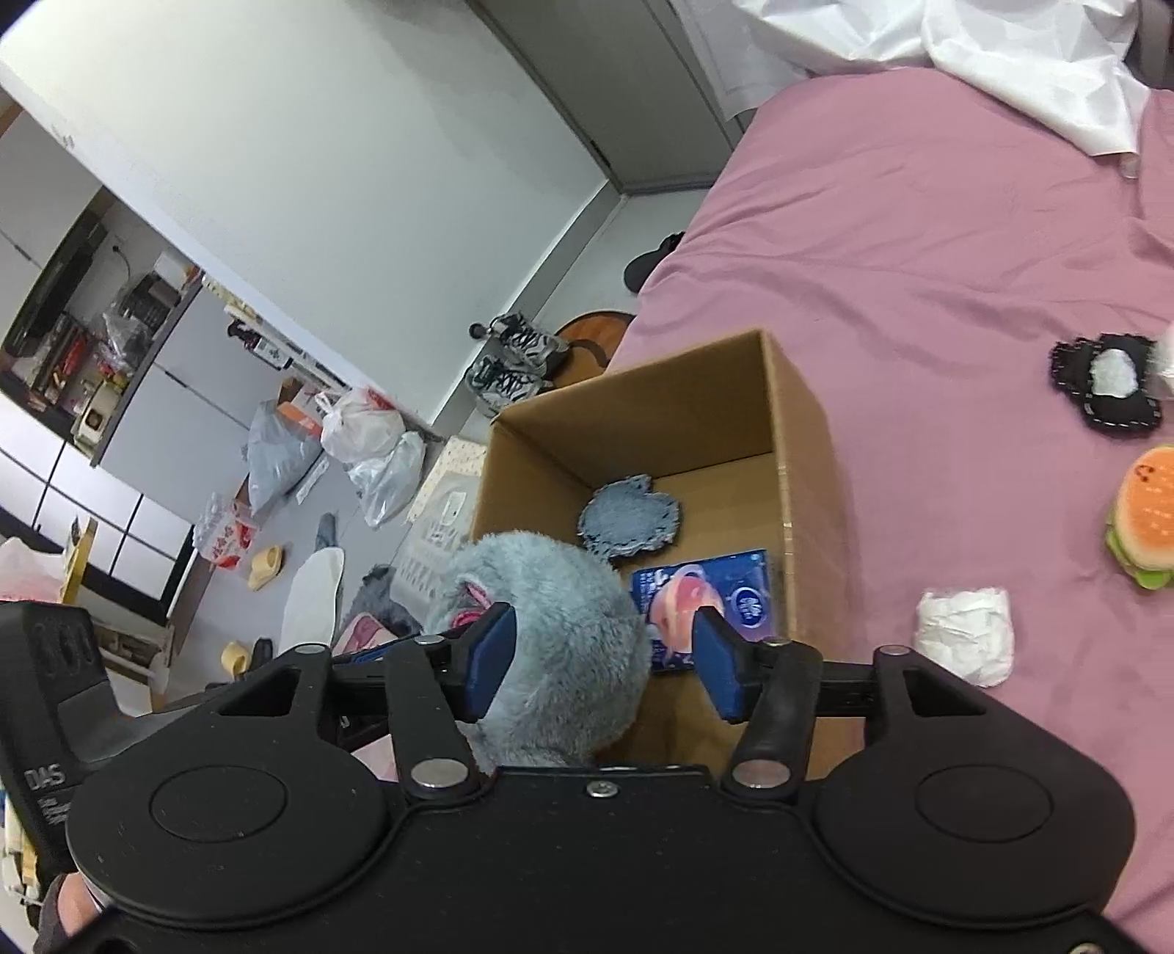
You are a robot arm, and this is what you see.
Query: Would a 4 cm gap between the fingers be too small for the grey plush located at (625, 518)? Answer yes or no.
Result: Yes
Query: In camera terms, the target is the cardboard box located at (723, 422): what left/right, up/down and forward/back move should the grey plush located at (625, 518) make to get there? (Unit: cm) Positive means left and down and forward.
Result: [-4.8, -5.0, -3.3]
